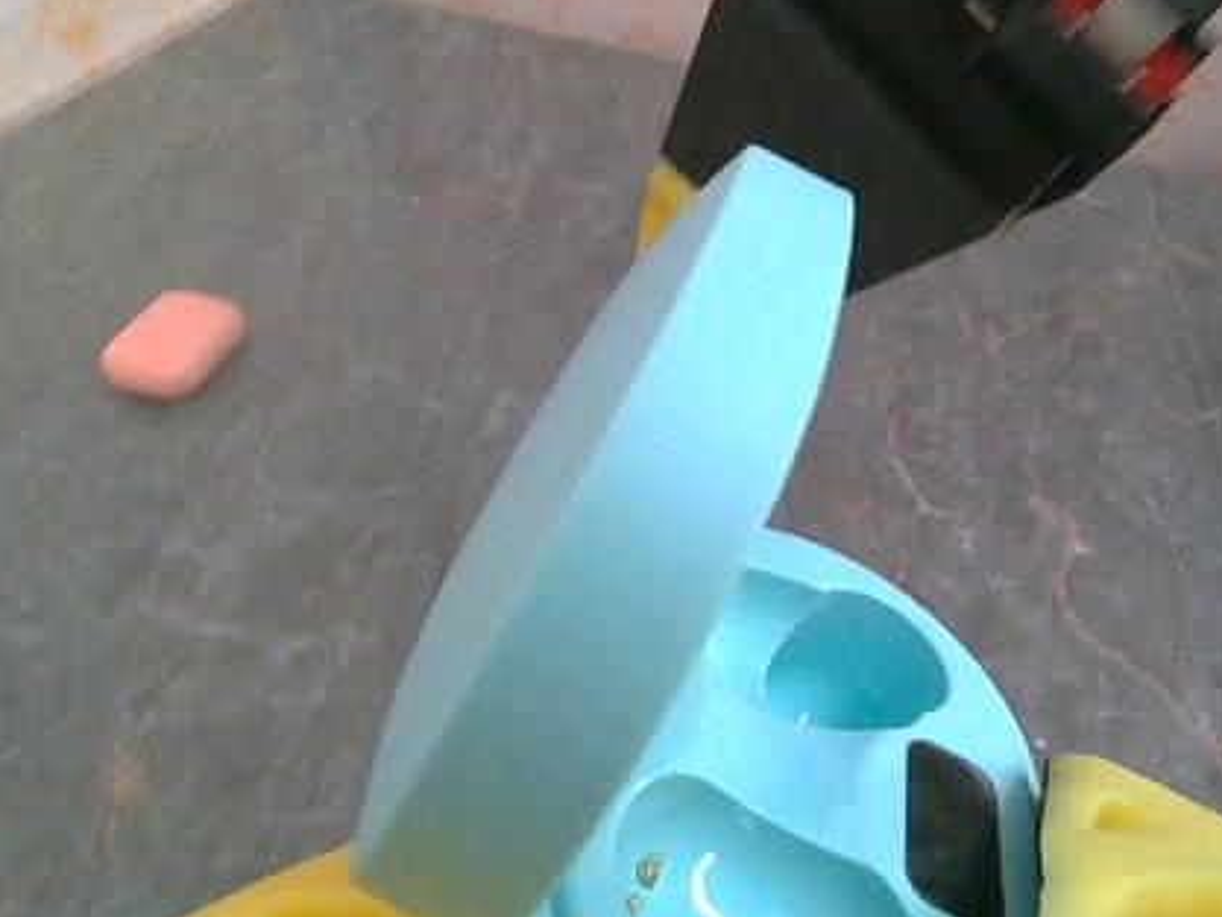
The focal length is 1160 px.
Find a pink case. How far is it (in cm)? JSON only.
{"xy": [174, 341], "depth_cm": 50.6}
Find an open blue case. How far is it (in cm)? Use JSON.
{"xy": [801, 877], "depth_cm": 7.7}
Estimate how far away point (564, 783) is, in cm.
6.1
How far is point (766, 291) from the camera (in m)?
0.07
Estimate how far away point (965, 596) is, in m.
0.45
